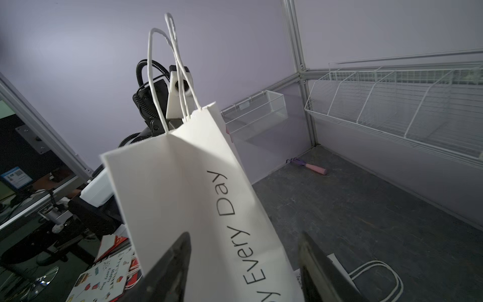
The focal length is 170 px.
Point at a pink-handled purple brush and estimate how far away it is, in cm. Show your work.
Location: (295, 160)
Endpoints: (289, 159), (327, 172)
Apparent size = sqrt((327 - 289)**2 + (172 - 159)**2) = 40 px
Physical size ~ 20.0 cm
Depth = focal length * physical size / apparent size = 170 * 20.0 / 40 = 85.0 cm
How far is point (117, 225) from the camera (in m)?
0.422
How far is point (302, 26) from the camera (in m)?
0.721
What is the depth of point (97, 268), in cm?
80.2
